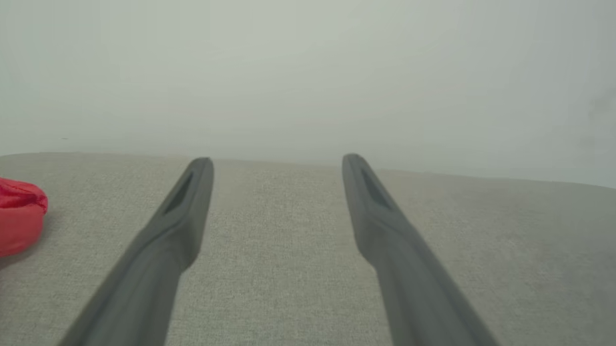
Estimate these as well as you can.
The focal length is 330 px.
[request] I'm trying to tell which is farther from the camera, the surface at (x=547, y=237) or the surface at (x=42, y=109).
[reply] surface at (x=42, y=109)
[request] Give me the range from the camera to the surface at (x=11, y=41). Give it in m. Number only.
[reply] 0.52
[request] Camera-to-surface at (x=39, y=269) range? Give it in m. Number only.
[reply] 0.27
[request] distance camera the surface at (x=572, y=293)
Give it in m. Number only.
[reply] 0.33
